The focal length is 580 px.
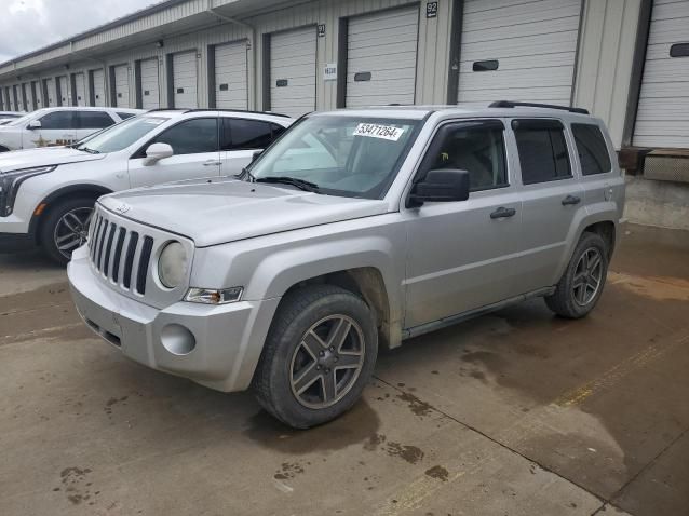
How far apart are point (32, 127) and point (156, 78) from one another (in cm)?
928

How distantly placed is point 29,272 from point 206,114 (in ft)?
8.98

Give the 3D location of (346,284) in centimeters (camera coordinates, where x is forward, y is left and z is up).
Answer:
(354, -1, -16)

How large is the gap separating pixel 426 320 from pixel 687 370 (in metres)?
2.04

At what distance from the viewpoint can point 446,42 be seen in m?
11.2

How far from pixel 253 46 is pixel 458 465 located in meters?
15.1

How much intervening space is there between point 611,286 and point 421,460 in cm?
429

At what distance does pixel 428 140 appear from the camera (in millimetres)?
3727

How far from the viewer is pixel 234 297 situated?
2836 mm

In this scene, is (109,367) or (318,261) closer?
(318,261)

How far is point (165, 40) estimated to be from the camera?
20031mm

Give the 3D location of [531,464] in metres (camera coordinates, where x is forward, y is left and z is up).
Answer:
(3.04, -0.98, -1.08)

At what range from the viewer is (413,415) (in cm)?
351

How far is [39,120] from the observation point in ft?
42.9

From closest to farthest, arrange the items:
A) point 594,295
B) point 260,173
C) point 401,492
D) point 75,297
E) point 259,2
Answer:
point 401,492
point 75,297
point 260,173
point 594,295
point 259,2

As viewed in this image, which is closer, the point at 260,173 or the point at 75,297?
the point at 75,297

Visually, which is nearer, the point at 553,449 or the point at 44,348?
the point at 553,449

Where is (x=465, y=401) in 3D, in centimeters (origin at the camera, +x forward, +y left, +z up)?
(371, -77, -91)

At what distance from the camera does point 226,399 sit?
364cm

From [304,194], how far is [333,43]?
1093 cm

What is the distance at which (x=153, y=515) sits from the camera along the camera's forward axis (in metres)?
2.57

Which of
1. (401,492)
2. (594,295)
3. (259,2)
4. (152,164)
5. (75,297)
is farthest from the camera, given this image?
(259,2)

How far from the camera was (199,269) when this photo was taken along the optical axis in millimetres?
2809
